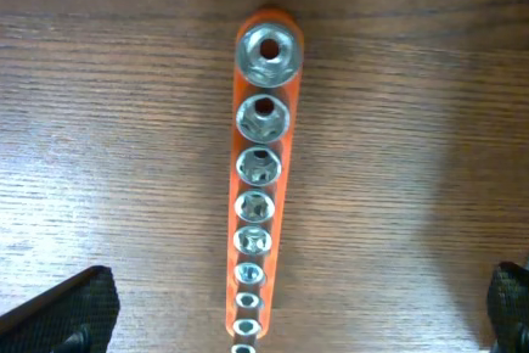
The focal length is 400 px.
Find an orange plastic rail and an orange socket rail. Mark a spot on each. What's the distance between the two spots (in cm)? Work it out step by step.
Orange plastic rail: pixel (288, 145), depth ~ 11.4 cm
Orange socket rail: pixel (259, 189), depth ~ 11.3 cm
Difference across the image ~ 1.5 cm
Depth difference = 11.4 - 11.3 = 0.1 cm
Distance = sqrt(difference across the image**2 + depth difference**2) = sqrt(1.5**2 + 0.1**2) = 1.5 cm
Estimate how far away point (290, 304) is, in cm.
16.0
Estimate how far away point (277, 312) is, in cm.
16.2
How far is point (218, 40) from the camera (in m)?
0.115
